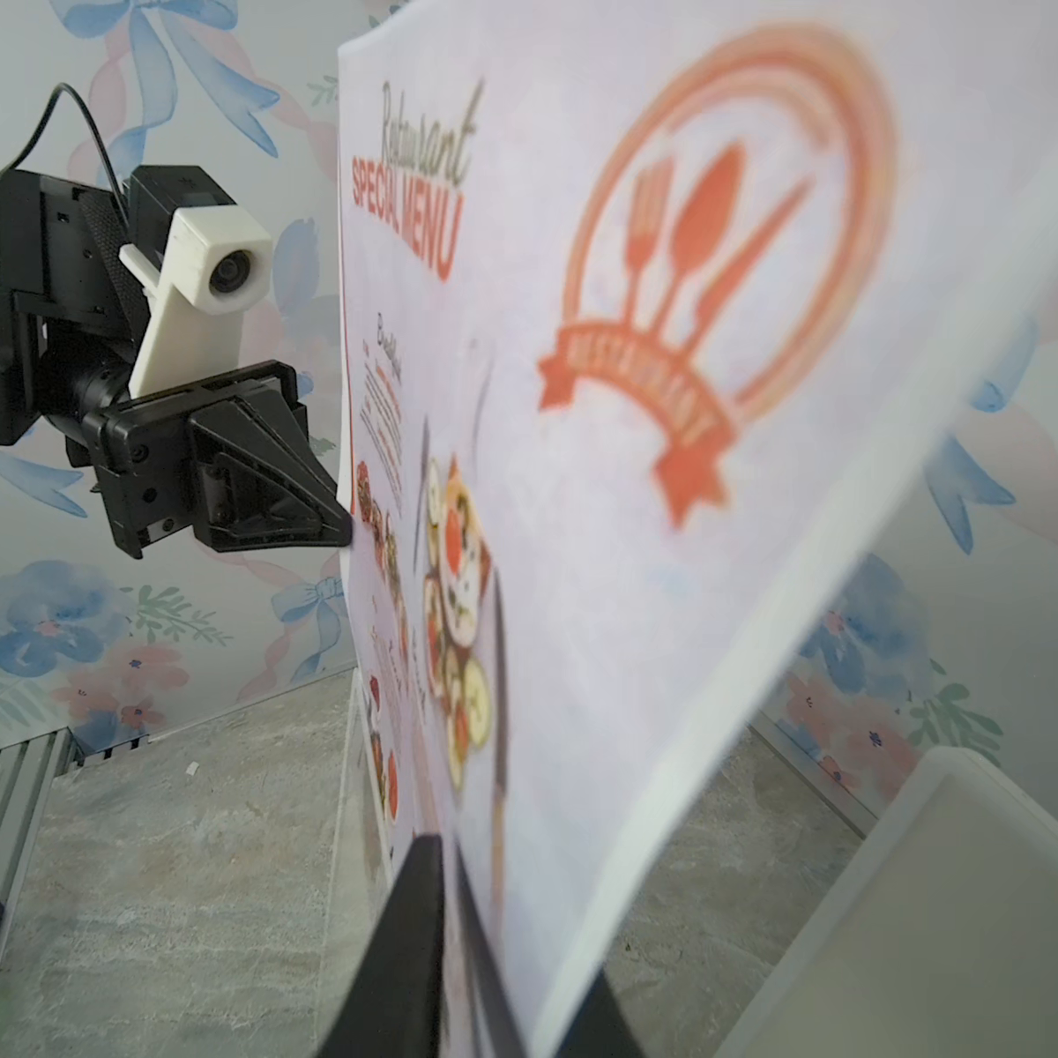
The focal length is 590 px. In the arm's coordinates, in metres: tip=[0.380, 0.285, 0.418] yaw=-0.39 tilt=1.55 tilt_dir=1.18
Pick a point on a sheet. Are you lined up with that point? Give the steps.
Sheet: pixel (694, 459)
Where the gripper would land if lowered straight down: (499, 867)
Offset right in the image: about 0.021 m
Offset up in the image: about -0.013 m, ignoring height (the point only appears above the landing spot because of the viewpoint)
Image right, in the arm's axes = (cos(yaw), sin(yaw)) = (cos(-0.39), sin(-0.39)) = (0.925, -0.380)
Image up, in the arm's axes = (-sin(yaw), cos(yaw)) = (0.380, 0.925)
Move = offset right * image right + offset up * image up = 0.021 * (0.925, -0.380) + (-0.013) * (0.380, 0.925) = (0.014, -0.020) m
Target = tip + move = (0.380, 0.285) + (0.014, -0.020) = (0.394, 0.265) m
Length of the move = sqrt(0.014^2 + (-0.020)^2) = 0.024 m
Lined up (within 0.02 m)? 0.024 >= 0.02, so no
